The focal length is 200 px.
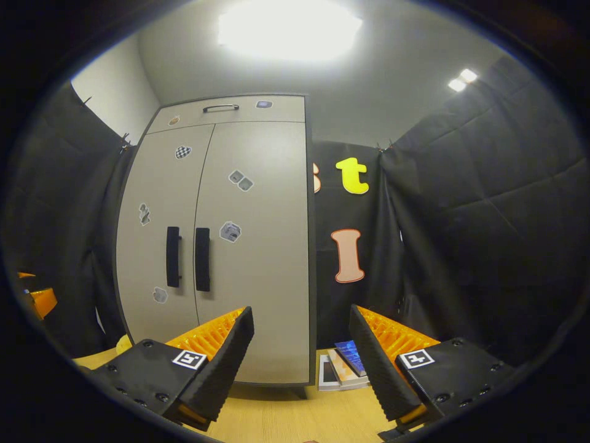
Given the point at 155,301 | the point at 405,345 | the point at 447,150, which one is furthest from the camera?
the point at 447,150

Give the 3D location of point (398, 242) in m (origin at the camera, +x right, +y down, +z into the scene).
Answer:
(0.565, 0.129, 0.965)

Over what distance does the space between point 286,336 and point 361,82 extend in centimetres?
155.9

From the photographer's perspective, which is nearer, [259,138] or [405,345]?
[405,345]

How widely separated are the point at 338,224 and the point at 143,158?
958 mm

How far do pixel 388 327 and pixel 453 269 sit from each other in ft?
2.689

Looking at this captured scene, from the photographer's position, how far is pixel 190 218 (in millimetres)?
416

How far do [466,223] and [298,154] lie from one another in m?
0.678

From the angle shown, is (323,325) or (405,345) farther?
(323,325)

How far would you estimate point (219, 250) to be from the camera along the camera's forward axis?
40.7 centimetres

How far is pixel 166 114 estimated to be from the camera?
0.471 metres

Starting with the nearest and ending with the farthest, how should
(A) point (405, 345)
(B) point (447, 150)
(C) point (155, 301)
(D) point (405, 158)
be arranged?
1. (A) point (405, 345)
2. (C) point (155, 301)
3. (B) point (447, 150)
4. (D) point (405, 158)

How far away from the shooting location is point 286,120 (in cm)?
48.8

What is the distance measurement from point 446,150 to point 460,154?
81 millimetres

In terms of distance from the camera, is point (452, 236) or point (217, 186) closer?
point (217, 186)

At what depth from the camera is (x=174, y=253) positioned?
37.8cm

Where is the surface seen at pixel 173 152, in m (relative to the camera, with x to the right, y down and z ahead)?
(-0.345, -0.222, 0.445)

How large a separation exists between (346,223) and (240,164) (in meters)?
0.754

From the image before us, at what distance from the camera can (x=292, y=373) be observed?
355 millimetres

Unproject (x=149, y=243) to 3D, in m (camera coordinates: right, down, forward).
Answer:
(-0.374, 0.060, 0.398)

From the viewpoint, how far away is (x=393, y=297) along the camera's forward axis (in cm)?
93.1

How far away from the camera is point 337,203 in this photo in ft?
3.479

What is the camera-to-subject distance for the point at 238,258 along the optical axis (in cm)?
40.6
